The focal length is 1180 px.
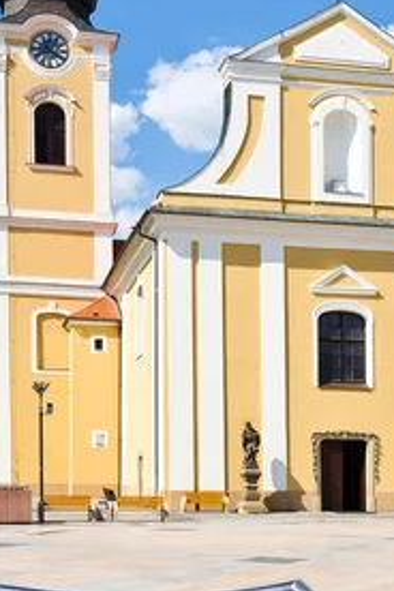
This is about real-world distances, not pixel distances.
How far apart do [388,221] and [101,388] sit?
41.9 feet

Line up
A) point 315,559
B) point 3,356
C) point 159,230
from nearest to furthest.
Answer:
1. point 315,559
2. point 159,230
3. point 3,356

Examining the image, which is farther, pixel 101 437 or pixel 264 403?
pixel 101 437

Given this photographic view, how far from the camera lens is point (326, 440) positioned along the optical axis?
111ft

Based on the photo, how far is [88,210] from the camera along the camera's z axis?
43.3 metres

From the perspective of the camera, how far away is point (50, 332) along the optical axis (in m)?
42.4

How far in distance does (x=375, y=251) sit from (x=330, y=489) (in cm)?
704

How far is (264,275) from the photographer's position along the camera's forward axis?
3365cm

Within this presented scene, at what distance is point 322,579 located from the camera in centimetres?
1358

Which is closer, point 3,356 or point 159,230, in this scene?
point 159,230

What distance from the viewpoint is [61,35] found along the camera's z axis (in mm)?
43383

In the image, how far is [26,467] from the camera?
40434 mm

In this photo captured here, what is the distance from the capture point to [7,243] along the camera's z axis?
42339mm

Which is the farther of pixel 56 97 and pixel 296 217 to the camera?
pixel 56 97

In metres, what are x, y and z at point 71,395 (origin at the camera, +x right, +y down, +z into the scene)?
(-4.42, 3.50, 41.79)

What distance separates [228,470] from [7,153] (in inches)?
627

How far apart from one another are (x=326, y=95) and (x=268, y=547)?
19214mm

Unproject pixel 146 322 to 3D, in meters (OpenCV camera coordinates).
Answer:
(-1.54, 0.81, 36.08)

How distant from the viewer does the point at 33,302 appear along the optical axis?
42.3m

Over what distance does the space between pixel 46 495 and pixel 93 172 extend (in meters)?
11.8

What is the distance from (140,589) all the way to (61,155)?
107 feet

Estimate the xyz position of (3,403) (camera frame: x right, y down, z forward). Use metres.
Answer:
(-6.63, 3.69, 40.59)

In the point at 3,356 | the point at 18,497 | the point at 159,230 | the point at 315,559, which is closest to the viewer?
the point at 315,559
